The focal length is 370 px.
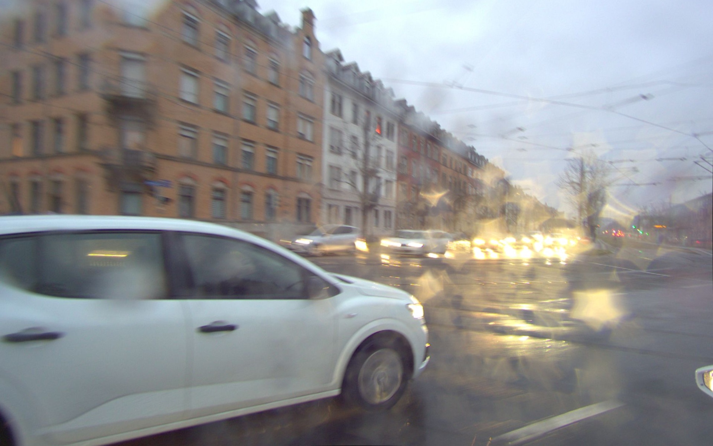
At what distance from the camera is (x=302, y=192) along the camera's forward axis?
31869mm

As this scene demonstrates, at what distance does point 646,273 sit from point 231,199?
23178 mm

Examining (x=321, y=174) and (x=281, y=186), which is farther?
(x=321, y=174)

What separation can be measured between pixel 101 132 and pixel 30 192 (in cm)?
773

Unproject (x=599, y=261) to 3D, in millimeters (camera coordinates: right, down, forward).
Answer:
(17439, 2529, 26567)

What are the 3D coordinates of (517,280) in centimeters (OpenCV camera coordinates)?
(449, 149, 1036)

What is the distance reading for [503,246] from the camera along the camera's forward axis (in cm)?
2925

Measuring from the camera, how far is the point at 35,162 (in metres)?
22.8

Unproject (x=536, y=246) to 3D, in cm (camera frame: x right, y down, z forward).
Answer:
(1387, 154, 2863)

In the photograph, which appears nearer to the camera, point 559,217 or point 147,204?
point 147,204

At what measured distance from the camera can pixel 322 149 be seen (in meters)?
34.1

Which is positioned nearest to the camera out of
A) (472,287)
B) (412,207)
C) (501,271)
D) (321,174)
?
(472,287)

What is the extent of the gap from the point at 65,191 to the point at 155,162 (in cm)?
579

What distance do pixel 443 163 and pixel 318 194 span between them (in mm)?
34832

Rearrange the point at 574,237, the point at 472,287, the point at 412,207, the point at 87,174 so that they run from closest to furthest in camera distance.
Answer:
the point at 472,287 < the point at 87,174 < the point at 574,237 < the point at 412,207

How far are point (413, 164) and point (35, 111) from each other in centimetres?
4020

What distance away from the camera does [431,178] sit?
191ft

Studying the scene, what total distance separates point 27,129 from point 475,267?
27991 millimetres

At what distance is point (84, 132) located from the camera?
21.7 m

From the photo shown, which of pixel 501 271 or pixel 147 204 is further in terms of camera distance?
pixel 147 204

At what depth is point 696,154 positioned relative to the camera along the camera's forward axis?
1081 inches

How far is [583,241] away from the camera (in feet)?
89.2

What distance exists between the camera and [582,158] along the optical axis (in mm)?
27100
